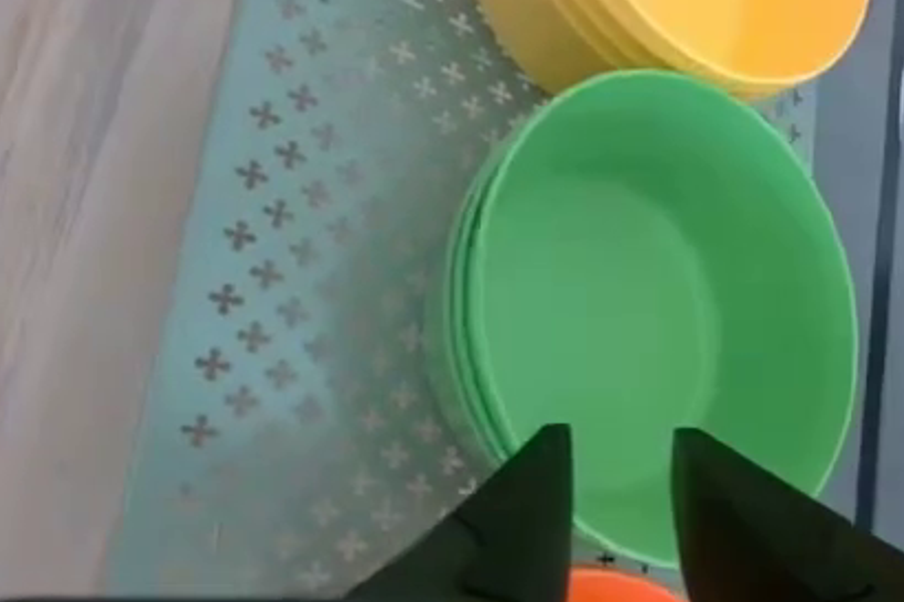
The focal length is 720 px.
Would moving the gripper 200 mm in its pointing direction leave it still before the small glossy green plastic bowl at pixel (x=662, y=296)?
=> No
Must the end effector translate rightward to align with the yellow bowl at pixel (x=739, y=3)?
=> Yes
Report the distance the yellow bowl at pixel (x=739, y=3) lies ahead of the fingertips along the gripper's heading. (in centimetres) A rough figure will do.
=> 16 cm ahead.
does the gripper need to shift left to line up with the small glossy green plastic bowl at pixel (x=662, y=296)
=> No
